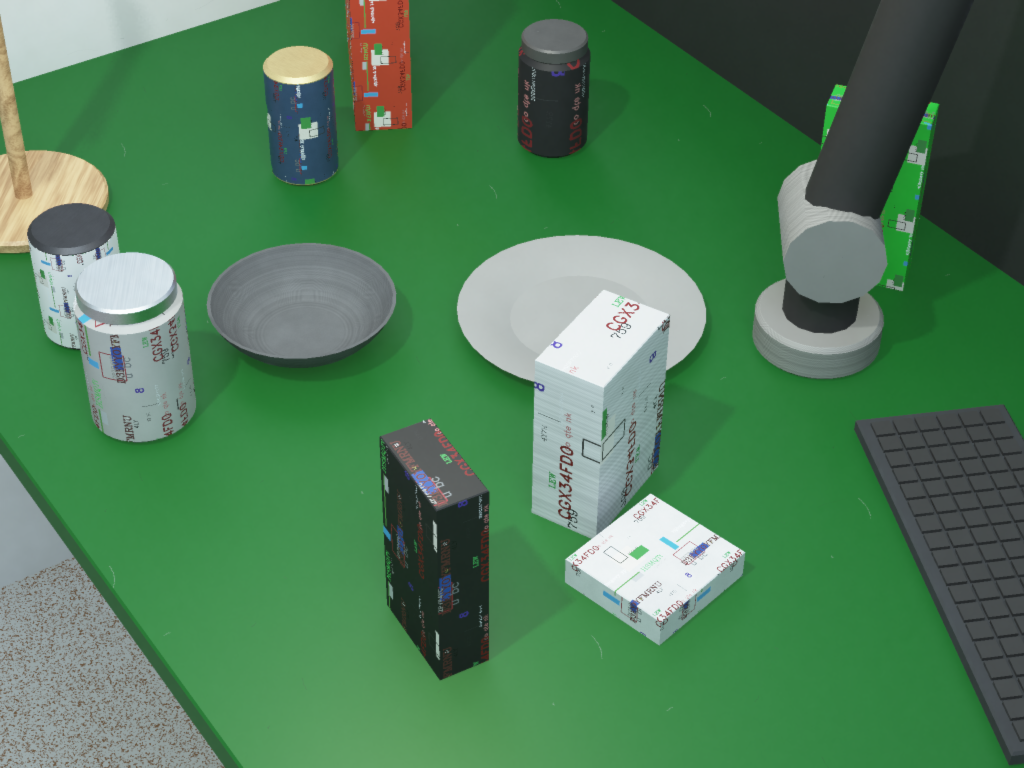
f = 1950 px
The depth of the point at (413, 502) is 1.34 meters.
The image puts the box at pixel (598, 413) at a depth of 1.44 meters.
The camera is separated from the bowl at pixel (301, 304) by 1.75 meters.
The box at pixel (598, 413) lies at a distance from the point at (387, 679) of about 0.25 meters.
The camera's distance to the jar at pixel (553, 88) comes out to 1.88 meters.
Taking depth into account, the bowl at pixel (301, 304) and the jar at pixel (553, 88) are 0.34 meters apart.
